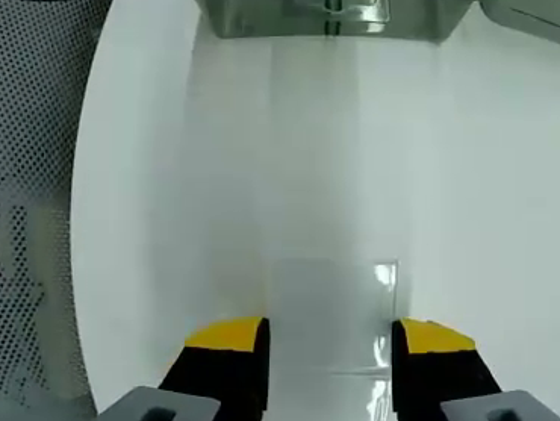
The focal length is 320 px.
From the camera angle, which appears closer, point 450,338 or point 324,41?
point 450,338

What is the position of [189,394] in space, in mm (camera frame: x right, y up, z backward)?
(-25, -47, -70)

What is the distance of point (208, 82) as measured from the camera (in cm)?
13.5

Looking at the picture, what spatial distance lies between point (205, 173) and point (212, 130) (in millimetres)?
19

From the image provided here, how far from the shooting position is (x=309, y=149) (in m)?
0.128

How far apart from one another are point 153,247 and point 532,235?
0.170 metres

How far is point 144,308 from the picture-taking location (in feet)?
0.444

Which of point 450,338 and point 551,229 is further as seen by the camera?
point 551,229

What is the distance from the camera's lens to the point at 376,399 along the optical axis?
119 millimetres

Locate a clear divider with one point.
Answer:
(333, 330)

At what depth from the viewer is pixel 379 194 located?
123mm

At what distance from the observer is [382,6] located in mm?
98

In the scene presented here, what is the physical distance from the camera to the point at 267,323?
11.0 centimetres

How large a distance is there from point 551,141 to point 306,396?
0.166m

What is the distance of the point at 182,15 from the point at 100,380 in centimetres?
19.9

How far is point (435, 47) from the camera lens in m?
0.121

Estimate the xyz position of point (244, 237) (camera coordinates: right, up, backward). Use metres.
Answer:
(-0.015, -0.011, -0.130)
